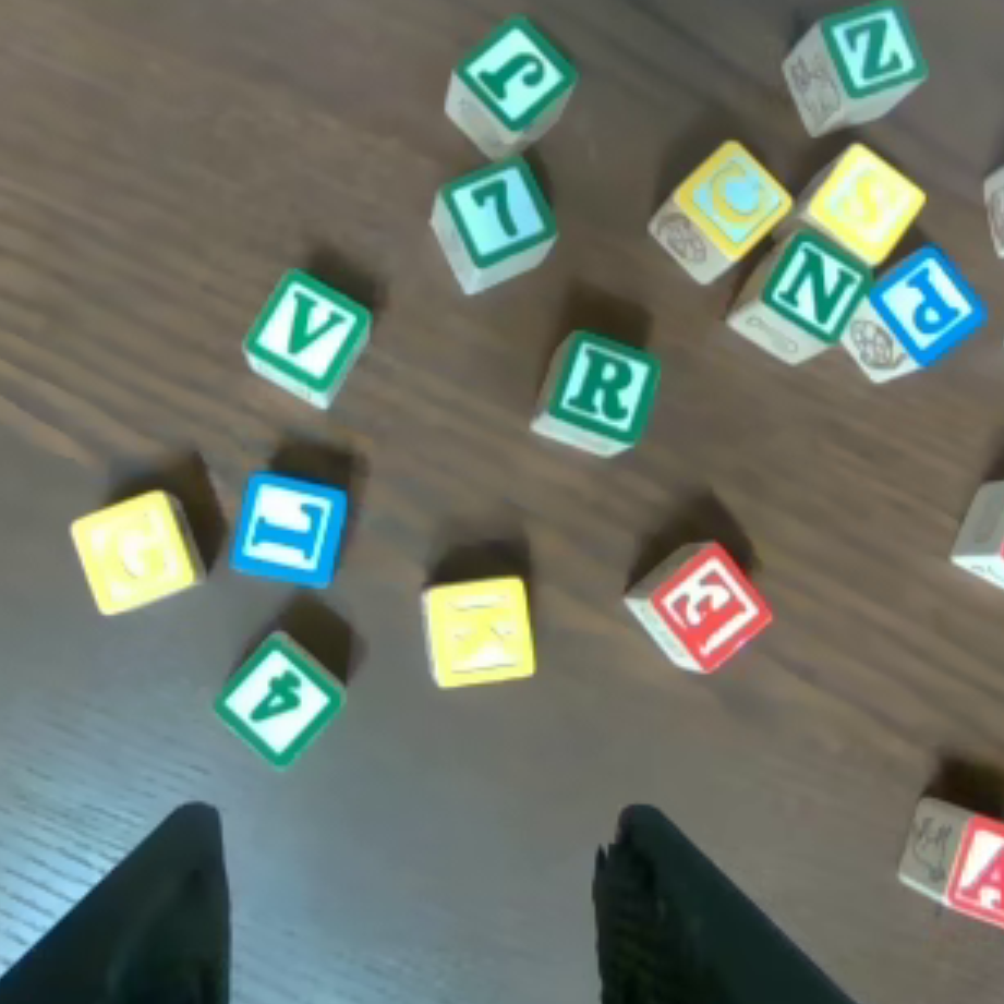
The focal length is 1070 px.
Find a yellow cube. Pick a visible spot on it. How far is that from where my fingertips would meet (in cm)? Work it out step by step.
Where the fingertips would meet: pixel (396, 867), depth ≈ 9.5 cm
Yellow cube: pixel (475, 609), depth ≈ 32.4 cm
Forward = object depth - fingertip depth = 32.4 - 9.5 = 22.9 cm
Right of the fingertips ≈ 2.2 cm
Down from the fingertips ≈ 0.2 cm
Straight-line distance = sqrt(forward^2 + right^2 + down^2) = sqrt(22.9^2 + 2.2^2 + 0.2^2) = 23.0 cm
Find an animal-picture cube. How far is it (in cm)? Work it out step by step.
Position in the image: (730, 201)
Edge pixels: (674, 259), (764, 168)
Span in pixels = sqrt((764 - 674)^2 + (259 - 168)^2) = 128 px
Physical span ≈ 4.0 cm
Distance = focal length * physical span / span in pixels = 1070 * 4.0 / 128 = 33.4 cm
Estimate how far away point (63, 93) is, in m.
0.362
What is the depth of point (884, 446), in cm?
36.7
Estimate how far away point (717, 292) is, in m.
0.368
